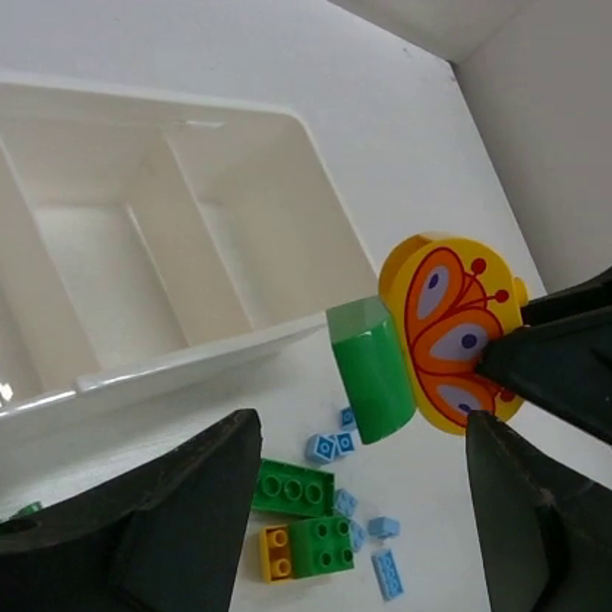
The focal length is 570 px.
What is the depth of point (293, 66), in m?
0.552
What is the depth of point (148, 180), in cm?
33.7
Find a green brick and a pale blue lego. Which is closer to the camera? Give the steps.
Green brick: pixel (319, 540), depth ≈ 33.1 cm
Pale blue lego: pixel (384, 564), depth ≈ 40.0 cm
Comparison: 33.1 < 40.0
Answer: green brick
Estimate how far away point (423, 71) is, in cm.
75.5
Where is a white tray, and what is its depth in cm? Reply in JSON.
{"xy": [133, 242], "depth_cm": 35.4}
